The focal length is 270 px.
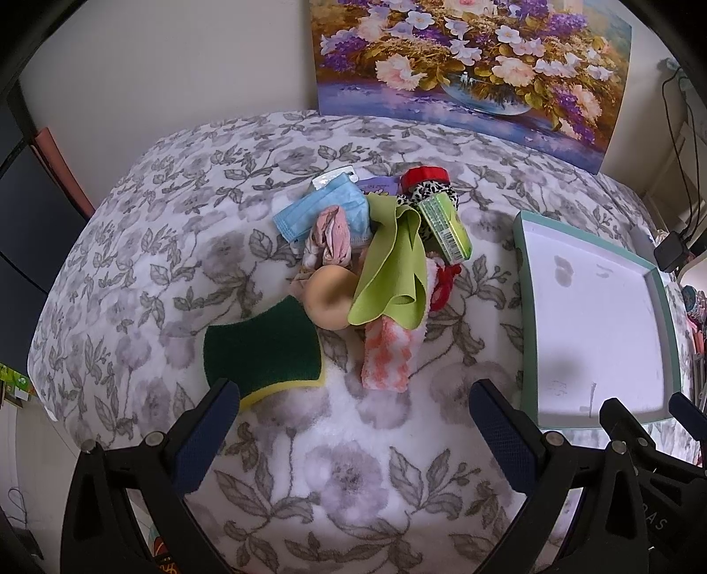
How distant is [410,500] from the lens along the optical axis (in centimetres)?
16.6

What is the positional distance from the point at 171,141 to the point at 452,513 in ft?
2.808

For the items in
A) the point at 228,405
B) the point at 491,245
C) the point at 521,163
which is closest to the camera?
the point at 228,405

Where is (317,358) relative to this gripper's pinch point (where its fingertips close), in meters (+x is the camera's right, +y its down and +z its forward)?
(-0.026, 0.006, 0.066)

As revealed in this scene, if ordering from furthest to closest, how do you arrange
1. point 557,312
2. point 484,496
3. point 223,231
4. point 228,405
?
point 223,231, point 557,312, point 484,496, point 228,405

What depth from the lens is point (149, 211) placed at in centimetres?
34.7

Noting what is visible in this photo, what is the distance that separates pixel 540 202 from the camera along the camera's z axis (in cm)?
29.8

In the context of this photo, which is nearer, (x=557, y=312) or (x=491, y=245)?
(x=557, y=312)

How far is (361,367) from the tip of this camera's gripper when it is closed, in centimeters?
9.0

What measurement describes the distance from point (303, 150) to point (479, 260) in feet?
1.004

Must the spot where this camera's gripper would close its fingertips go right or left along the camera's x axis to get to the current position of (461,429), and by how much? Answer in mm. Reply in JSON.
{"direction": "right", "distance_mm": 88}

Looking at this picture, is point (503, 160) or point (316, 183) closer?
point (316, 183)

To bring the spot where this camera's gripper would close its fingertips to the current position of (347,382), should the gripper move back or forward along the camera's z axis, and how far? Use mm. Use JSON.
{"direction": "forward", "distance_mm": 83}

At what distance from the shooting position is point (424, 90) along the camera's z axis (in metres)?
0.350

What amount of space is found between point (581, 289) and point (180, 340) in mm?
447

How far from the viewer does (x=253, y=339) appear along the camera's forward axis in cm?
19.8

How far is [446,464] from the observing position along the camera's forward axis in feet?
0.580

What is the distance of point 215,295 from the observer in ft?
0.850

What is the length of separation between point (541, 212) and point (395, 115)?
30.7 centimetres

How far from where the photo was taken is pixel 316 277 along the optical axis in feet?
0.651

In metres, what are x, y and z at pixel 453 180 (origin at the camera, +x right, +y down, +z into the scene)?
(0.135, -0.164, 0.317)

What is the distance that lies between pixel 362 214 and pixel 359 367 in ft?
0.429

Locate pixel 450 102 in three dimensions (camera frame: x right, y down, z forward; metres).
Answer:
(0.172, -0.353, 0.356)

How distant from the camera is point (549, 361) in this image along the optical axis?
0.203m

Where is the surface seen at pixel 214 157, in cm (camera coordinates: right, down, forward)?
(-24.9, -26.4, 39.4)

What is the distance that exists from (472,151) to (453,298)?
279mm

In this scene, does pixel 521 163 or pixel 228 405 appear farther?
pixel 521 163
